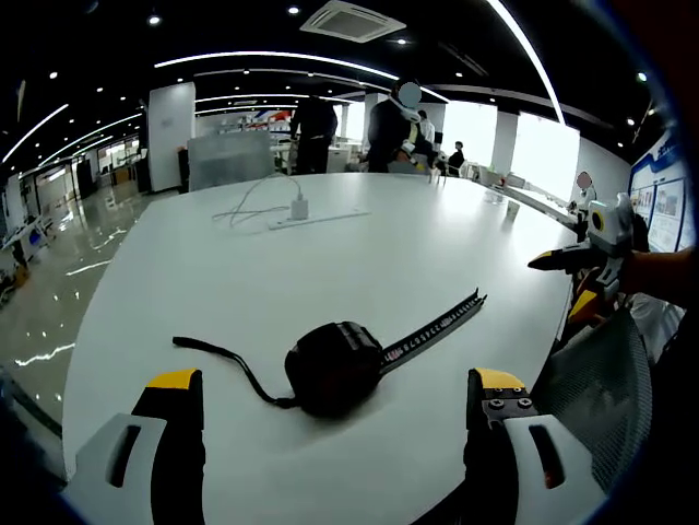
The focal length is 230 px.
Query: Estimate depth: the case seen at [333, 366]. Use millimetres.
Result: About 162 millimetres from the camera.
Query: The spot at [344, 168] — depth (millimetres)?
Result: The depth is 3301 millimetres.
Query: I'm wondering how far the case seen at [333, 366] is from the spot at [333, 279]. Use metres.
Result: About 0.225 metres, straight-line.
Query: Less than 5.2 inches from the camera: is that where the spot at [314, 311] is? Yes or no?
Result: No.
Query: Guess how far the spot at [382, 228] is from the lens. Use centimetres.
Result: Roughly 58.3 centimetres.
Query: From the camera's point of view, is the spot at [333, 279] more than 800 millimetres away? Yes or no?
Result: No.
